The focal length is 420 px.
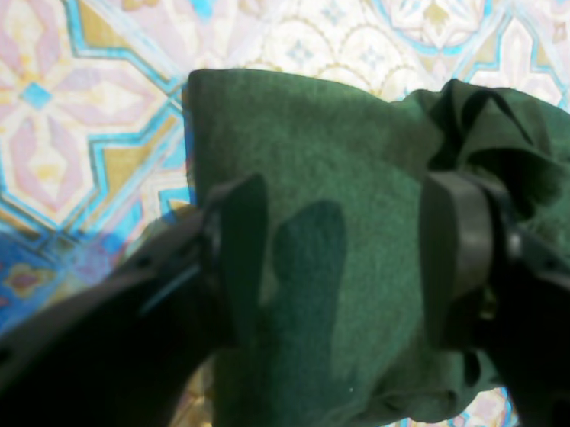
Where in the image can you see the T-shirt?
[319,177]

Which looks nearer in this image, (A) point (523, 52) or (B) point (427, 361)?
(B) point (427, 361)

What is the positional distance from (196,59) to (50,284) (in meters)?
0.106

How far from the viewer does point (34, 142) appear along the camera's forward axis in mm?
171

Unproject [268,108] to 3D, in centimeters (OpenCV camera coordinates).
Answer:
(-0.5, -4.0, 16.2)

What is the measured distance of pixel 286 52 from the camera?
0.197 m

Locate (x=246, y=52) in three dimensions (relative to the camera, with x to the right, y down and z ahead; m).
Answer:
(-0.016, -0.071, 0.192)

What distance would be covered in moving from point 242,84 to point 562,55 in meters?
0.225

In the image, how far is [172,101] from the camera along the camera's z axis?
18.4 cm

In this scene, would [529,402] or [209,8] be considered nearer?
[529,402]

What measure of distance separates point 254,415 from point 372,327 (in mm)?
60

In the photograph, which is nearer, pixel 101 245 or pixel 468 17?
pixel 101 245

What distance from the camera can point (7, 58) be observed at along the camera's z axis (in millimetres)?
167

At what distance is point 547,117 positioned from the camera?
23.2 centimetres

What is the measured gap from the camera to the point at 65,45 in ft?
0.564

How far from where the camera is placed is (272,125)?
0.161 metres

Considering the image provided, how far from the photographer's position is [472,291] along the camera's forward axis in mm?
81

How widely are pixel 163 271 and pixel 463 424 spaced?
0.236 meters
